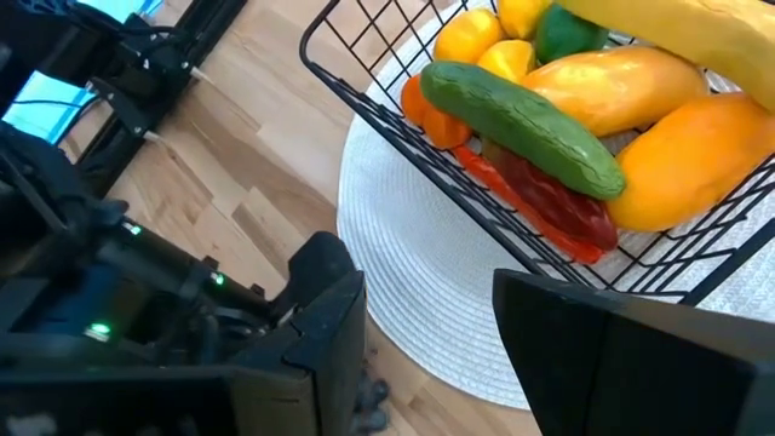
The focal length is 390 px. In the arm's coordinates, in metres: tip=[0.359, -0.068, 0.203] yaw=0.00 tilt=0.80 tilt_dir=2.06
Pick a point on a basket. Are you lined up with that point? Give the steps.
Basket: pixel (735, 234)
Spot straight below the gripper: (531, 325)
Error right in the picture ≈ 0.129 m
Error up in the picture ≈ 0.052 m
Picture right, in the arm's axes = (cos(yaw), sin(yaw)) = (cos(0.00), sin(0.00)) = (1.000, 0.000)
Picture up, in the arm's axes = (-sin(yaw), cos(yaw)) = (0.000, 1.000)
Move = error right × picture right + error up × picture up = 0.129 × (1.000, 0.000) + 0.052 × (0.000, 1.000) = (0.129, 0.052) m
New position = tip + move = (0.359, -0.068) + (0.129, 0.052) = (0.488, -0.016) m
Distance to move = √(0.129² + 0.052²) = 0.139 m
Lined up (within 0.02 m)? 0.139 ≥ 0.02, so no
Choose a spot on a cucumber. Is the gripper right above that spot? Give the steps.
Cucumber: pixel (504, 110)
Spot straight below the gripper: (531, 325)
Error right in the picture ≈ 0.007 m (measured parallel to the ground, though from here the point appears left of the landing spot)
Error up in the picture ≈ 0.129 m
Picture right, in the arm's axes = (cos(yaw), sin(yaw)) = (cos(0.00), sin(0.00)) = (1.000, 0.000)
Picture up, in the arm's axes = (-sin(yaw), cos(yaw)) = (0.000, 1.000)
Move = error right × picture right + error up × picture up = 0.007 × (1.000, 0.000) + 0.129 × (0.000, 1.000) = (0.007, 0.129) m
New position = tip + move = (0.359, -0.068) + (0.007, 0.129) = (0.366, 0.061) m
Distance to move = √(0.007² + 0.129²) = 0.129 m
Lined up (within 0.02 m)? 0.129 ≥ 0.02, so no
